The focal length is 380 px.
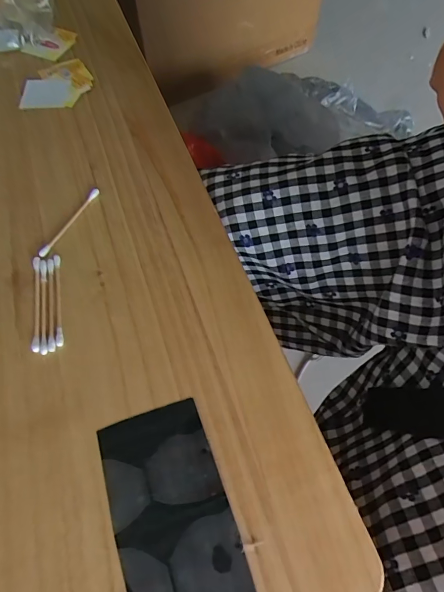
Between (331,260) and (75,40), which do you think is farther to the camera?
(75,40)

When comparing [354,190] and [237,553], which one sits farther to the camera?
[354,190]

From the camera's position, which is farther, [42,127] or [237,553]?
[42,127]

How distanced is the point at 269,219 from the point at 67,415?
0.678 feet

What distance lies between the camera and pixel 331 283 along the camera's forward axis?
12.96 inches

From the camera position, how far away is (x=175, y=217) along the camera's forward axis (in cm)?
30.1

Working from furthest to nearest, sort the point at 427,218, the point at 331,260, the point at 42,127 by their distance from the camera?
the point at 42,127 > the point at 331,260 > the point at 427,218

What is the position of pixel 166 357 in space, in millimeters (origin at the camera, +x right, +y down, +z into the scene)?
(-36, 40, 247)

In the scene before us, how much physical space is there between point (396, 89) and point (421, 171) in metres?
1.447

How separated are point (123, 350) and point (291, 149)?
23.84 inches

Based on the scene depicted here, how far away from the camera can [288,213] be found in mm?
311

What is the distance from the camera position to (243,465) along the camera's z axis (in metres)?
0.218

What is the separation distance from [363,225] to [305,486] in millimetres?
192

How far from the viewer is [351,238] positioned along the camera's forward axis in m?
0.304

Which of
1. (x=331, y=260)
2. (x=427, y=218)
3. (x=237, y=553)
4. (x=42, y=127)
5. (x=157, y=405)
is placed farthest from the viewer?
(x=42, y=127)

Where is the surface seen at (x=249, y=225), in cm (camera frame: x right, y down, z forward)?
(2.2, -5.9, 31.8)

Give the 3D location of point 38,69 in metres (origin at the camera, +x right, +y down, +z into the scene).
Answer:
(-0.192, -0.237, 0.399)

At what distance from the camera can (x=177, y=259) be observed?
283 millimetres

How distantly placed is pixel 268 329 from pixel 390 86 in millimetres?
1541

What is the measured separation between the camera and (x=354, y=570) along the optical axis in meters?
0.197

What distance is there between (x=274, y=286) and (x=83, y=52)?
12.84 inches

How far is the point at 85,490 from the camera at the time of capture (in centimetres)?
21.0

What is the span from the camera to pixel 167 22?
1.038 metres
